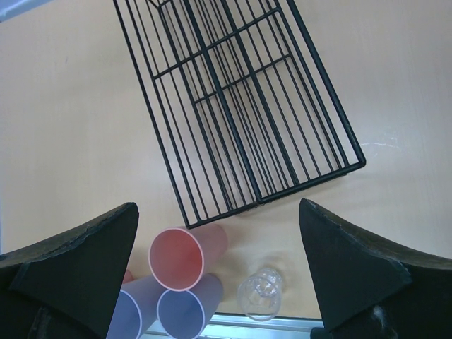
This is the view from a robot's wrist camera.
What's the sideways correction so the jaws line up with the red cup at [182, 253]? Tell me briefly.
It comes to 67 mm to the left.
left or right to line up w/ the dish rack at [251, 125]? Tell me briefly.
Confirmed: right.
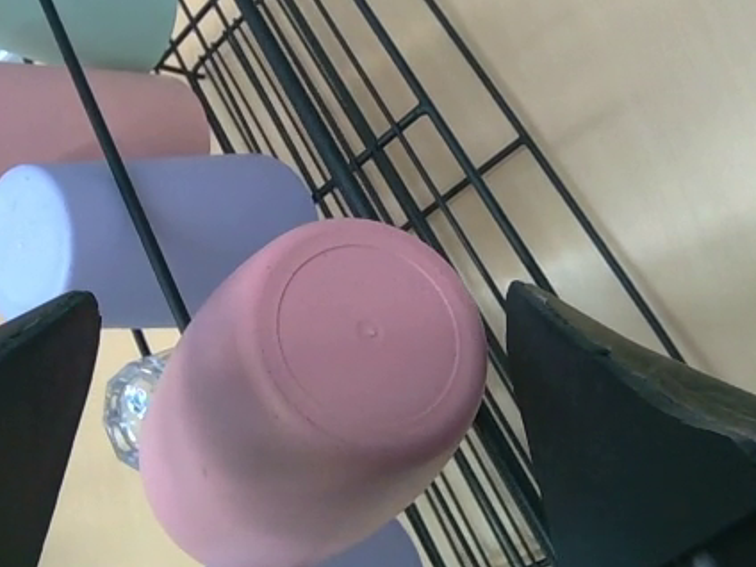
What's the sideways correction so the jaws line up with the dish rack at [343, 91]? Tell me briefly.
It comes to 20 mm to the right.
